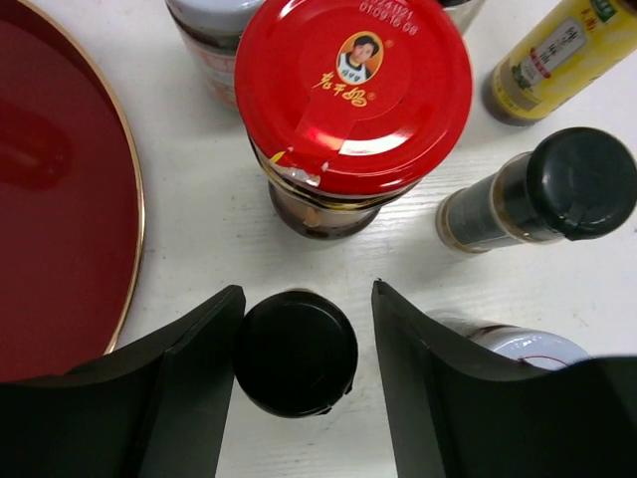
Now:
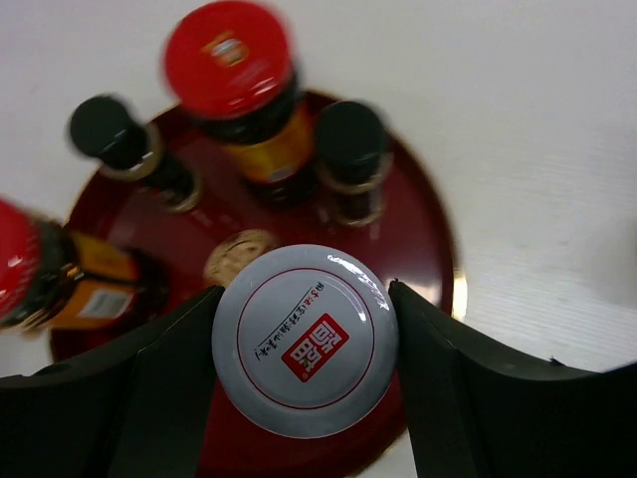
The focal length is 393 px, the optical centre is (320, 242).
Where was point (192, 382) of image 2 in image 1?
on the gripper
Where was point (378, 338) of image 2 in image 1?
moved
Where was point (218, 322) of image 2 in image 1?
on the gripper
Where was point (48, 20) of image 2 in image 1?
out of view
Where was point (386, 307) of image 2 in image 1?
moved
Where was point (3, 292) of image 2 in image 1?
out of view
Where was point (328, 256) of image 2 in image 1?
moved
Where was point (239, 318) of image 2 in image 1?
moved
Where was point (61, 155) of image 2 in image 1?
out of view
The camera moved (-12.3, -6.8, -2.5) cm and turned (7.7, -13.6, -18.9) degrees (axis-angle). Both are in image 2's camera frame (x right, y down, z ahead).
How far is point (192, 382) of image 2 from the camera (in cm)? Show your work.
In image 1: it moves with the camera, so can't triangulate
Depth ≈ 11.0 cm
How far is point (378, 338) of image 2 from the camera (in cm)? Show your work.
In image 1: it moved, so can't triangulate
Depth ≈ 11.6 cm
